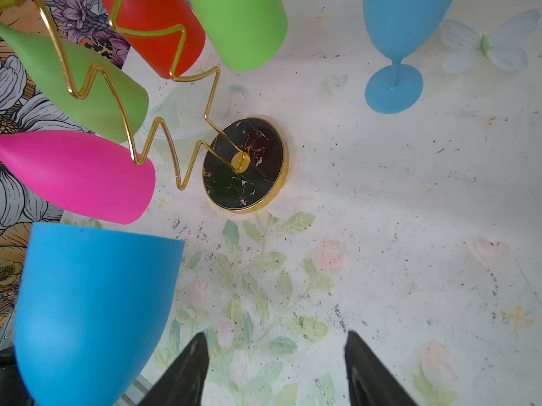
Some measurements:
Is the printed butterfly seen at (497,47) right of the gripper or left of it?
Right

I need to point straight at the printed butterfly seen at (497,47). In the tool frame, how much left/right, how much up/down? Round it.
29 cm to the right, 14 cm up

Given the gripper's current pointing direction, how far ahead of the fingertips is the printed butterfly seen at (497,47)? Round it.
29 cm

